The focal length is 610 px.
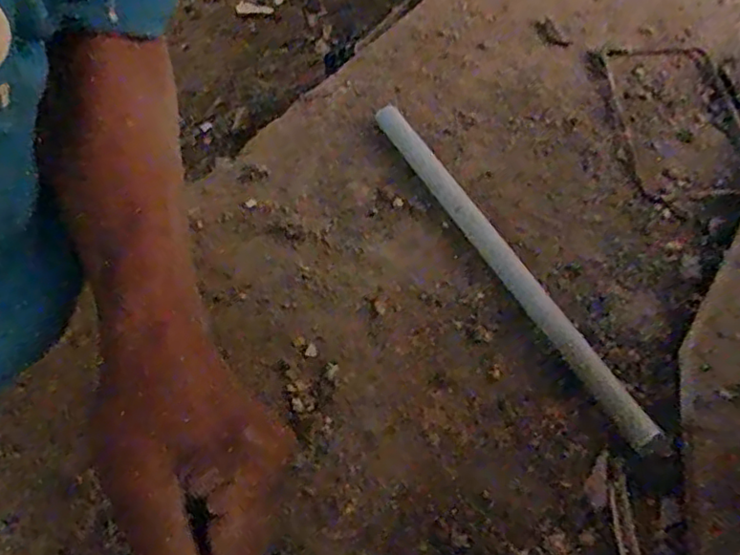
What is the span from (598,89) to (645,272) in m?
0.160

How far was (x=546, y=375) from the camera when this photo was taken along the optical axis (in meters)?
0.380

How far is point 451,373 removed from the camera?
378 mm

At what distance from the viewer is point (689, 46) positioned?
52.0cm

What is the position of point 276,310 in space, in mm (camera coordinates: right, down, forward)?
(-60, 21, 387)

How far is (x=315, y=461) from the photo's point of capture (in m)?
0.349

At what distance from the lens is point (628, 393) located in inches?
14.60

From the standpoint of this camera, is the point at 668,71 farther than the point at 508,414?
Yes

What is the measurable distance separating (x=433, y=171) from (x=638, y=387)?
0.193 metres

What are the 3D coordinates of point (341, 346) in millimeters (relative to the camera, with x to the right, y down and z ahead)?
(-18, 43, 379)

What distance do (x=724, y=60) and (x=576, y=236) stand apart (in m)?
0.216

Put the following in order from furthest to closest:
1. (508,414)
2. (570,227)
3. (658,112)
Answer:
(658,112)
(570,227)
(508,414)

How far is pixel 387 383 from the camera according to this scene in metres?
0.372

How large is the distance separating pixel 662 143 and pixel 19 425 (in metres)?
0.477

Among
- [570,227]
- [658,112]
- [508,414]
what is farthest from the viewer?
[658,112]

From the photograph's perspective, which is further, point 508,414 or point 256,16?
point 256,16

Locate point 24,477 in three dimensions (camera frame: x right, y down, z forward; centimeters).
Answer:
(-19.4, 11.2, 33.3)

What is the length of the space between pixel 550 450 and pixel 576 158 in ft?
0.722

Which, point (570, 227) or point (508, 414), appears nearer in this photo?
point (508, 414)

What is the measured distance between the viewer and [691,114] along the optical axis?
0.484m

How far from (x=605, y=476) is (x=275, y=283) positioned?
0.759 feet

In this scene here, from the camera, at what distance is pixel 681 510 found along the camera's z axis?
0.342 metres

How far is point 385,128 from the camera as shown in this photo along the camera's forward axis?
17.47 inches
